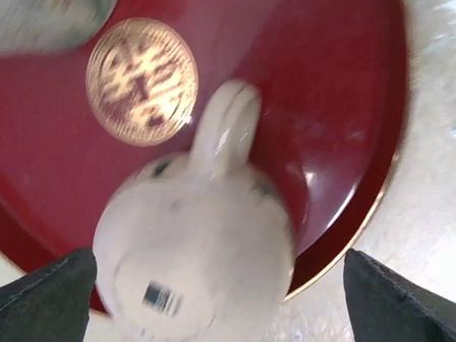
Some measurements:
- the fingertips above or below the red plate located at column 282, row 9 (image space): below
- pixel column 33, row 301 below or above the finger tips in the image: below
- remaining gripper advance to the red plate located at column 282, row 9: 0.142m
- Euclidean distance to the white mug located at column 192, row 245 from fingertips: 0.037m
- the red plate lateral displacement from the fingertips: 0.029m right
